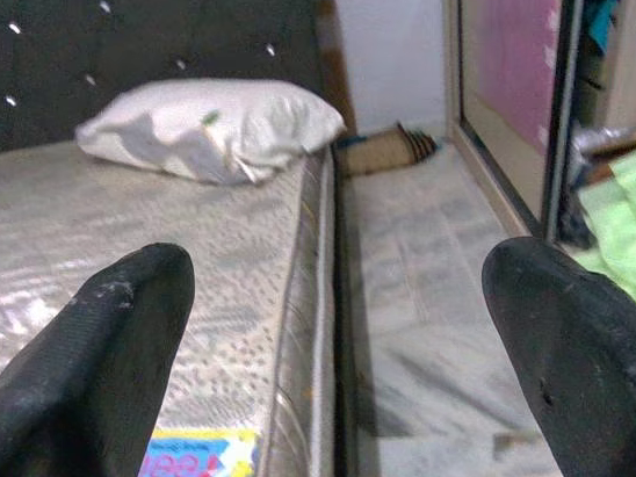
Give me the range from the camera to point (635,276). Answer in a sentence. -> Point (635,276) has a depth from the camera of 70.5 cm.
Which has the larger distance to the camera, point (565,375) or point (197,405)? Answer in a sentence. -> Of the pair point (565,375) and point (197,405), the one farther out is point (197,405).
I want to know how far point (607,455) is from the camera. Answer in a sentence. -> In camera coordinates, point (607,455) has a depth of 6.5 cm.
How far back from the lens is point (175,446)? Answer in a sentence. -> Along the camera's viewing axis, point (175,446) is 47.2 cm out.
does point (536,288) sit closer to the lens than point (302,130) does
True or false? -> true
